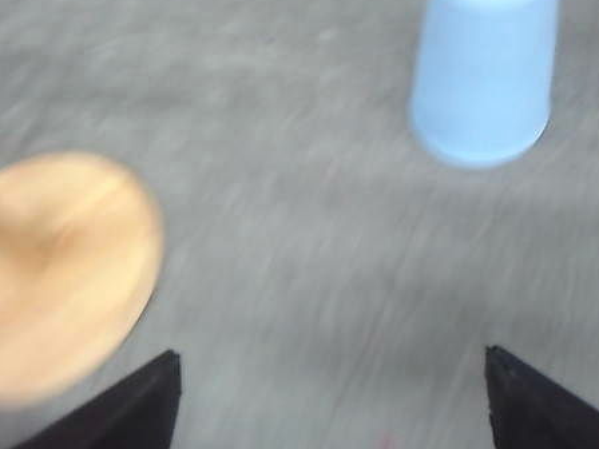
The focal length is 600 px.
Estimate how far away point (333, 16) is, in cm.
42.7
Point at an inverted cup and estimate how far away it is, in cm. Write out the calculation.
Pixel: (487, 40)
Endpoints: (419, 36), (554, 49)
Size in pixels = sqrt((554 - 419)**2 + (49 - 36)**2) = 136 px
Actual size ~ 6.9 cm
Distance = focal length * actual size / size in pixels = 600 * 6.9 / 136 = 30.4 cm
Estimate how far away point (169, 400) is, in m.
0.115
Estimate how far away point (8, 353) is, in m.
0.331
